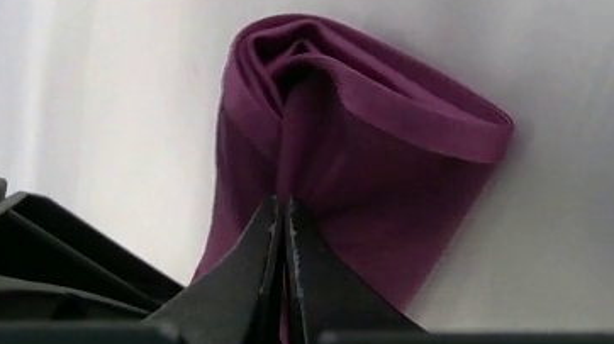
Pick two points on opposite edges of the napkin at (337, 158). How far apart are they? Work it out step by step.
Physical span ≈ 6.5 cm
Opposite edges: (218, 140), (486, 182)
Apparent span = √((486 − 218)² + (182 − 140)²) = 271 px
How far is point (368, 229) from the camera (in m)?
0.147
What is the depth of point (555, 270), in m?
0.134
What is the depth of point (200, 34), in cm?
25.7
